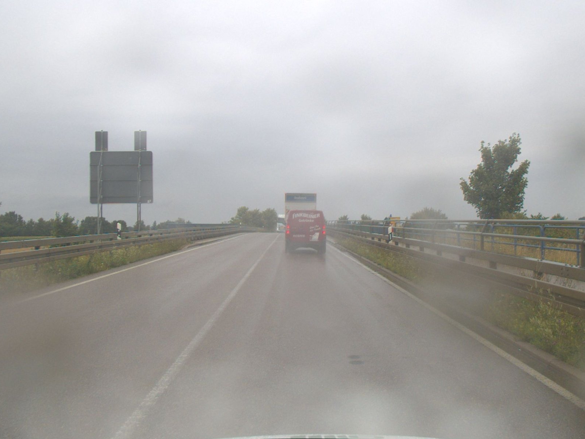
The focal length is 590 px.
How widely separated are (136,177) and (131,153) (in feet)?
3.76

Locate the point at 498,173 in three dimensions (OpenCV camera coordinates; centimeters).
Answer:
(1191, -250, 3382)

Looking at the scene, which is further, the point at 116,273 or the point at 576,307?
the point at 116,273

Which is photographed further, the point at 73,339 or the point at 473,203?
the point at 473,203

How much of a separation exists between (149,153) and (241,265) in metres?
11.6

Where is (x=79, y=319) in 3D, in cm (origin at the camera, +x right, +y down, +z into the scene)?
(-329, 147, 921)

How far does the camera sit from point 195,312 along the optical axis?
9.57m

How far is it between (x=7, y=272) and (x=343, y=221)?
1237 inches

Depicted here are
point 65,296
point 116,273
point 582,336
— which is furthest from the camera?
point 116,273

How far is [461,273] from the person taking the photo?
11760 millimetres

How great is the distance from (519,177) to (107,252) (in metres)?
24.2

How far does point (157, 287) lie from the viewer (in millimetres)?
13019

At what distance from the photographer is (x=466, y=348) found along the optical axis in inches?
276

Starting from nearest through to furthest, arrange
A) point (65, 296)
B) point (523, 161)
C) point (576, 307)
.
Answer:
point (576, 307)
point (65, 296)
point (523, 161)

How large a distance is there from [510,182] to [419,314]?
2639 centimetres

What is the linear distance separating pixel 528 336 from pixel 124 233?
55.4 ft

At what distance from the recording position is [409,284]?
13.9 meters

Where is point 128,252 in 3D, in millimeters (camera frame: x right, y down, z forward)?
(-5679, 1090, 20630)

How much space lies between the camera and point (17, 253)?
12.8 m

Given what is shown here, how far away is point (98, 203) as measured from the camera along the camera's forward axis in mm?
28482

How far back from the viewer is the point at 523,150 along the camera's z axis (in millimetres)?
34187

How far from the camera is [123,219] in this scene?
20.7 metres

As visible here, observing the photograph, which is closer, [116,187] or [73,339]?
[73,339]
